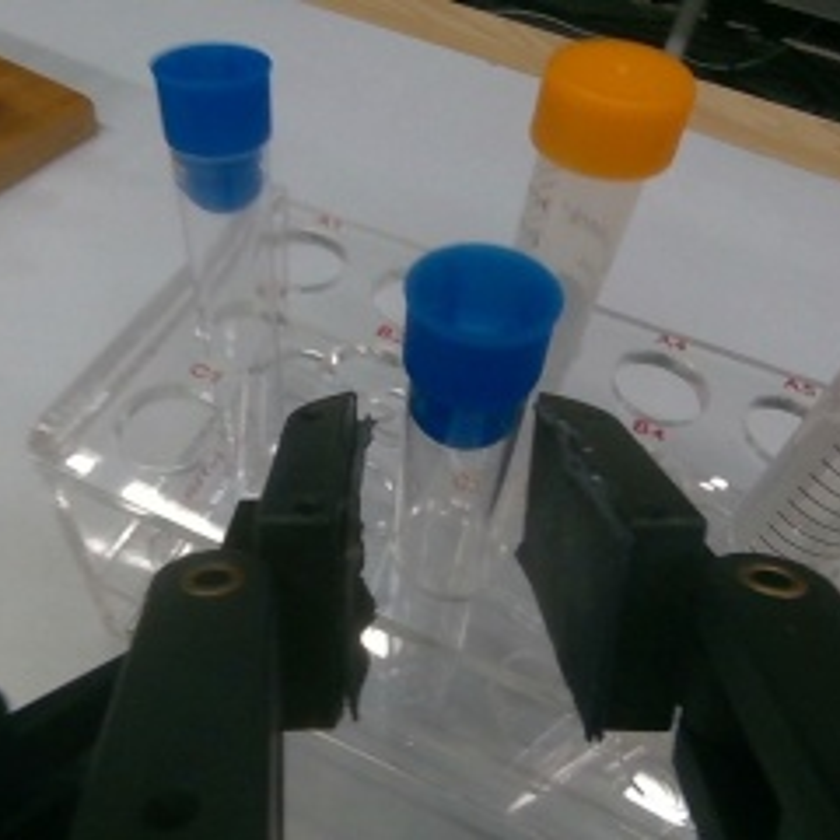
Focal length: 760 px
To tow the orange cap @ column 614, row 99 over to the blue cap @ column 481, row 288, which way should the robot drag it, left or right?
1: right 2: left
2

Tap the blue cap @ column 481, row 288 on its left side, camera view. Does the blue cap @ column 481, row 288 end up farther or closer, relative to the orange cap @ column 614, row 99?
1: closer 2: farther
1

